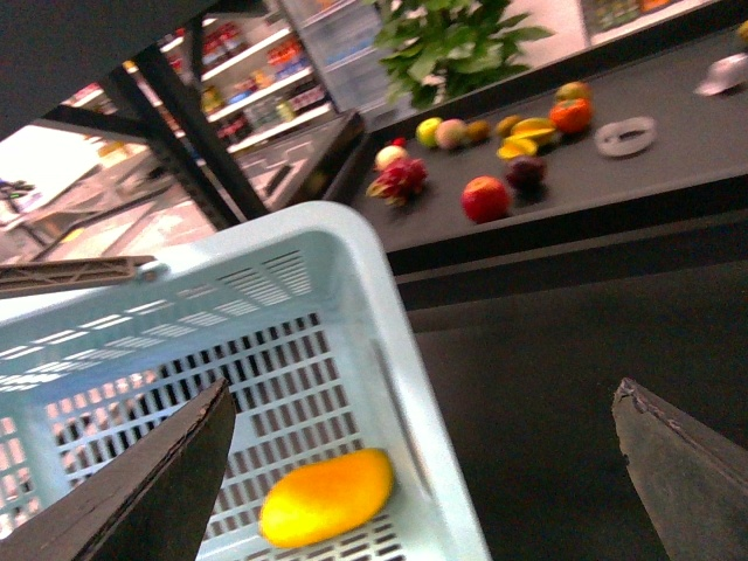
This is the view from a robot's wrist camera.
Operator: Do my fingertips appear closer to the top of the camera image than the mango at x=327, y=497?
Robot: Yes.
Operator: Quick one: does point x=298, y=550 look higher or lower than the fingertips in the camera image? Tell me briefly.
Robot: In the camera image, point x=298, y=550 appears lower than the fingertips.
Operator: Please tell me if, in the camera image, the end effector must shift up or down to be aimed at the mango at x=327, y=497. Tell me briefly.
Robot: Down, as the camera sees it.
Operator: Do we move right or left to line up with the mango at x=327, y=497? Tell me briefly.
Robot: Left, I think.
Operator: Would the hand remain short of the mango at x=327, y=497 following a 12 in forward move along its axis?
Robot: No
